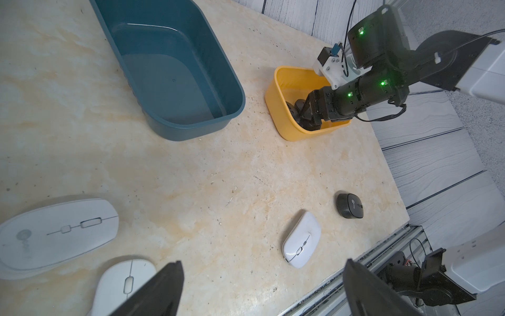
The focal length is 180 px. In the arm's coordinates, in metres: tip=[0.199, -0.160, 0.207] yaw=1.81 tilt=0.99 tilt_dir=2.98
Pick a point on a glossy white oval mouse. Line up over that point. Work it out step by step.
Glossy white oval mouse: pixel (128, 274)
Spot straight below the gripper: (187, 254)
Error right in the picture ≈ -0.064 m
Error up in the picture ≈ -0.017 m
Picture right, in the arm's axes = (cos(yaw), sin(yaw)) = (cos(1.81), sin(1.81)) = (-0.237, 0.972)
Picture up, in the arm's axes = (-sin(yaw), cos(yaw)) = (-0.972, -0.237)
Move = error right * picture right + error up * picture up = -0.064 * (-0.237, 0.972) + (-0.017) * (-0.972, -0.237) = (0.032, -0.058) m
Goal = tip + move = (0.199, -0.160) + (0.032, -0.058) = (0.231, -0.218) m
Distance to move = sqrt(0.032^2 + (-0.058)^2) = 0.066 m
Lined up before the move (within 0.02 m)? 0.066 >= 0.02, so no
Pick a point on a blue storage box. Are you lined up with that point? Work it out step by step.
Blue storage box: pixel (179, 74)
Spot straight below the gripper: (187, 254)
Error right in the picture ≈ -0.056 m
Error up in the picture ≈ 0.283 m
Picture right, in the arm's axes = (cos(yaw), sin(yaw)) = (cos(1.81), sin(1.81)) = (-0.237, 0.972)
Picture up, in the arm's axes = (-sin(yaw), cos(yaw)) = (-0.972, -0.237)
Move = error right * picture right + error up * picture up = -0.056 * (-0.237, 0.972) + 0.283 * (-0.972, -0.237) = (-0.262, -0.122) m
Goal = tip + move = (0.199, -0.160) + (-0.262, -0.122) = (-0.063, -0.282) m
Distance to move = sqrt((-0.262)^2 + (-0.122)^2) = 0.289 m
Lined up (within 0.02 m)? 0.289 >= 0.02, so no
